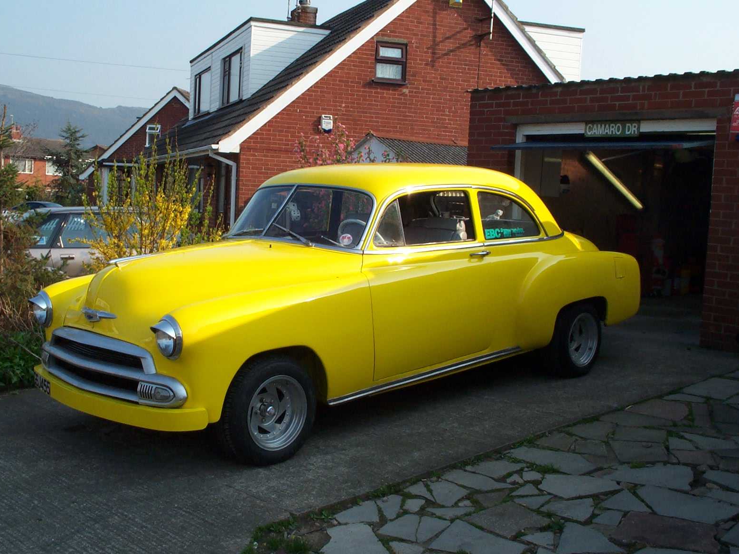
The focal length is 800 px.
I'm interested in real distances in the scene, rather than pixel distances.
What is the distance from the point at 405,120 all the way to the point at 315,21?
6349mm

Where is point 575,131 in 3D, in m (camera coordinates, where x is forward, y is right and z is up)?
(9.77, 2.51, 1.77)

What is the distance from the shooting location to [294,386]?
4935 mm

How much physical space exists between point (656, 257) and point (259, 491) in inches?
371

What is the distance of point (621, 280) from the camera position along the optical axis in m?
7.35

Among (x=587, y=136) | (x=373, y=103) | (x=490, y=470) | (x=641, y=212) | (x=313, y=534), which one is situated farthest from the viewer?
(x=373, y=103)

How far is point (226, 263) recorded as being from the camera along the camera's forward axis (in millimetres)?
5186

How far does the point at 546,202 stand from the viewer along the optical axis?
443 inches

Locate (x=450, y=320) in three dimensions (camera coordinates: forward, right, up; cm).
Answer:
(583, 59, -32)

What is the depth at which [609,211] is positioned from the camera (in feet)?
40.5

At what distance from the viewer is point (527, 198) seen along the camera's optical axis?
700cm

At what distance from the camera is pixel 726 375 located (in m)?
7.20

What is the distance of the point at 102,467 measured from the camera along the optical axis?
485 centimetres

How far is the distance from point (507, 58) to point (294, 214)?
15.2 metres

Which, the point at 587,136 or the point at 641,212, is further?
the point at 641,212

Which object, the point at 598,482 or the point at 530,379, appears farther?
the point at 530,379

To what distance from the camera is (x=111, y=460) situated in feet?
16.3

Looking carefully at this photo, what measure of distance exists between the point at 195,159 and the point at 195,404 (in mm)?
17716

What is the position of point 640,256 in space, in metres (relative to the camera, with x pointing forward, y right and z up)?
(12.27, 4.13, 0.31)

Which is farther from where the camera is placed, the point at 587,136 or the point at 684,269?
the point at 684,269

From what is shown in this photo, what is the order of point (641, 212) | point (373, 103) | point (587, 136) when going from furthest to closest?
point (373, 103)
point (641, 212)
point (587, 136)

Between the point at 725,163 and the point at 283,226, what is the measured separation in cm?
487

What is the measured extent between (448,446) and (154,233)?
15.9 feet
